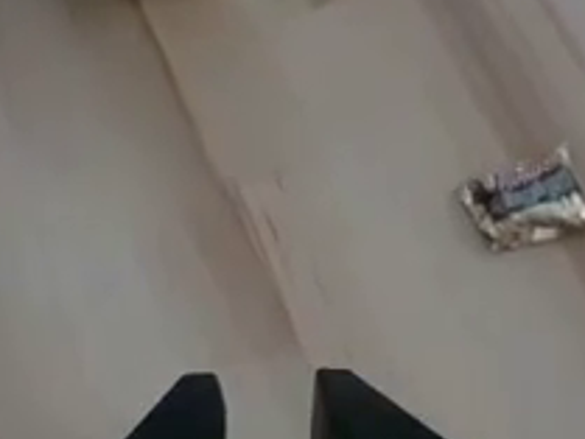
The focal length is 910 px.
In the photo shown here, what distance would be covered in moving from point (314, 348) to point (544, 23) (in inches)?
7.06

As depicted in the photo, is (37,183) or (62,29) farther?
(62,29)

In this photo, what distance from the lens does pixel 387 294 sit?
35.9 cm

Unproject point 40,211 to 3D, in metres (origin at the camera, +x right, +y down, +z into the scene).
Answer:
(-0.103, -0.003, 0.362)

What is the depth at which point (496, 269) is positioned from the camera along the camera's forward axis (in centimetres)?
36.7

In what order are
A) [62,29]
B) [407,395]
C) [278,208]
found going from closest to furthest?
[407,395], [278,208], [62,29]

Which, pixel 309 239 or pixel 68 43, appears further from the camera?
pixel 68 43

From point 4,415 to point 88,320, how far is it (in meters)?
0.048

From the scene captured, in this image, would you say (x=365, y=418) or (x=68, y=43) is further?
(x=68, y=43)

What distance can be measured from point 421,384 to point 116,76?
180mm

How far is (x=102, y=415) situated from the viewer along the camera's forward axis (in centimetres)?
33.1

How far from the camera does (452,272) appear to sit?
365 millimetres

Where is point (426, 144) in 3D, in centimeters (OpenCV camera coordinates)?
(5.3, -3.1, 38.8)

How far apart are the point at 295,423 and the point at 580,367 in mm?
108

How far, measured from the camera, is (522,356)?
1.160 feet

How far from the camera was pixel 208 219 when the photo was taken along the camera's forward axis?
14.40 inches

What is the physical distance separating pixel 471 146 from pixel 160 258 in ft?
0.446

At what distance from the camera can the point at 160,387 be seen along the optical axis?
337 millimetres

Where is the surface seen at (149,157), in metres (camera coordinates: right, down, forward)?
(-0.060, -0.025, 0.375)

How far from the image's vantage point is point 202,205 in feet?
1.209

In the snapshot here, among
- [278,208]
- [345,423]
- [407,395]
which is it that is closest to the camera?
[345,423]

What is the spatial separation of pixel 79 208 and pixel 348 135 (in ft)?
0.377

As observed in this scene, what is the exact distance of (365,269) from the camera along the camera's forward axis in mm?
363
